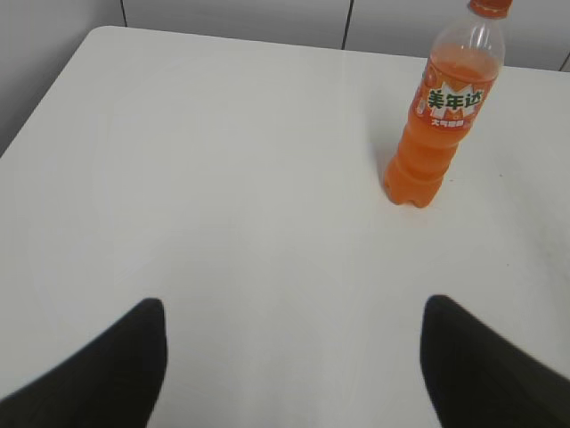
Input: Pixel x=509, y=28 nearer to the lens than the meinianda bottle at x=445, y=117?
a) Yes
b) No
Output: b
Input: Give the depth of pixel x=562, y=177 relative to the camera.
a) 238.4 cm
b) 53.7 cm
c) 25.5 cm
d) 113.2 cm
Output: b
Input: nearer the camera? pixel x=89, y=116 or pixel x=228, y=393
a) pixel x=89, y=116
b) pixel x=228, y=393
Output: b
Input: Along the viewing direction, how far away is pixel x=412, y=366?
a) 35.6 cm
b) 10.8 cm
c) 5.9 cm
d) 19.6 cm
Output: a
